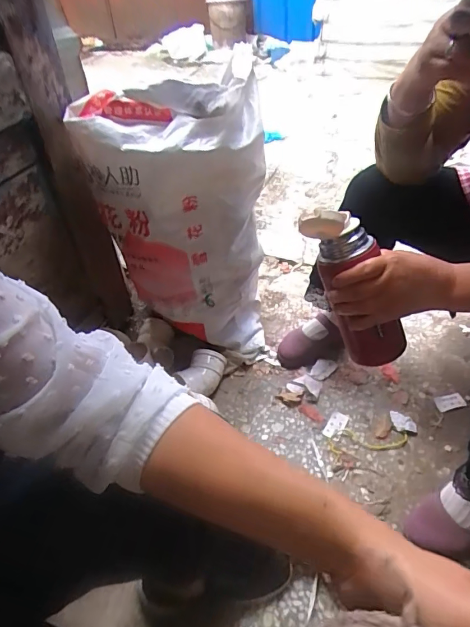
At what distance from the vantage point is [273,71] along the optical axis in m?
2.579

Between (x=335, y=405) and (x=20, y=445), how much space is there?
73.5 cm

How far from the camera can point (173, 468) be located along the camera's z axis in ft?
0.959

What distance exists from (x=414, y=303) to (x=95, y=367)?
1.194 feet

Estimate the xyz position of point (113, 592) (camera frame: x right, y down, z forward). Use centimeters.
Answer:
(-19.4, 44.5, 67.3)

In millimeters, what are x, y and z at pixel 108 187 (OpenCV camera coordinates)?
(-222, -221, 741)

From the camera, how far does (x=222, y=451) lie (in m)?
0.288

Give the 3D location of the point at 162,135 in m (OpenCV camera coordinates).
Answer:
(-0.119, -0.291, 0.691)

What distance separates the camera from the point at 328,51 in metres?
2.388

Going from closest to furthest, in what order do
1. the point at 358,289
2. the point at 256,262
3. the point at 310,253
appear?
the point at 358,289
the point at 256,262
the point at 310,253

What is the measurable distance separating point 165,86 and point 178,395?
22.46 inches

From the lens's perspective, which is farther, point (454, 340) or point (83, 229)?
point (454, 340)

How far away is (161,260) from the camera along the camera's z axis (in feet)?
2.752

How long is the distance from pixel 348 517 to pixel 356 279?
0.983 ft

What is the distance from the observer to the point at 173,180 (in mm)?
723

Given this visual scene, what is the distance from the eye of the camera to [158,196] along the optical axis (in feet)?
2.428

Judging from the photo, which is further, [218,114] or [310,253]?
[310,253]

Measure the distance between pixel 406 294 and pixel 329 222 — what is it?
0.403ft

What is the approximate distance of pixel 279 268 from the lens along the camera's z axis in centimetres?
126.2

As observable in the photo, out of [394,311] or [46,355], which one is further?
[394,311]

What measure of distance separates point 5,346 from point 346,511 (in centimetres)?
23.1

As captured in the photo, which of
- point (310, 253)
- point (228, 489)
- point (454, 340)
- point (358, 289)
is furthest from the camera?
point (310, 253)

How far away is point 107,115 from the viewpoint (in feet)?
2.282
